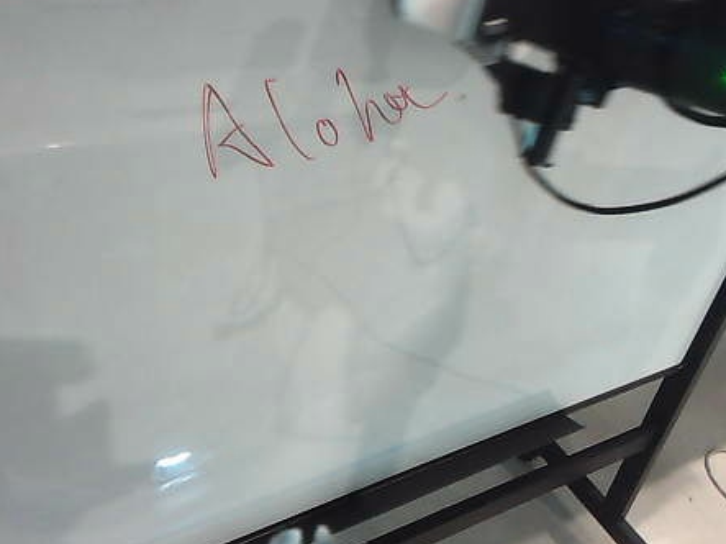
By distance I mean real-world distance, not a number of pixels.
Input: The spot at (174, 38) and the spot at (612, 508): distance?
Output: About 1.232 meters.
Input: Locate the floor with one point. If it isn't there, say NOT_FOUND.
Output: (676, 538)
